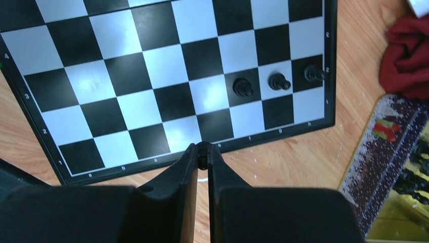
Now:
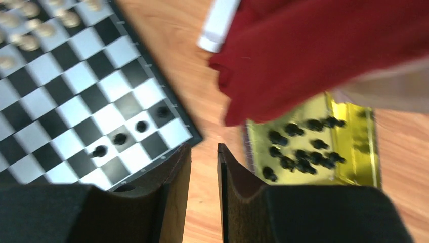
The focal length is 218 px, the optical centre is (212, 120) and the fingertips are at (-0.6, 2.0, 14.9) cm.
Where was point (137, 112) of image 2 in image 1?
[279, 59]
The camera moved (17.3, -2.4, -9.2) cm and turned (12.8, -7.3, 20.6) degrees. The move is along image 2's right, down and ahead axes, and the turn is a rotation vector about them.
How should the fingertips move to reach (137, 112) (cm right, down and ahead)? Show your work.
Same point in image 1: (279, 59)
Lens distortion: small
With the camera's turn undone = (279, 59) rotated by (-12.8, 7.3, -20.6) degrees = (289, 83)
Shift in x = 289 - 137 = 152 px
Pixels from centre = 289 - 212 = 77 px
Depth = (focal length * move right - pixels from centre * move ahead) / shift = (218 * 17.3 - 77 * (-9.2)) / 152 = (3771.4 - (-708.4)) / 152 = 4479.8 / 152 = 29.5 cm
Right of the camera = (x - centre x) * depth / focal length = (137 - 212) * 29.5 / 218 = -10.1 cm
Down from the camera = (y - centre y) * depth / focal length = (112 - 120) * 29.5 / 218 = -1.1 cm
Offset = (right, down, depth) - fingertips = (-10.1, -1.1, 29.5) - (-0.6, 2.0, 14.9) = (-9.5, -3.1, 14.6) cm
Between the fingers? no
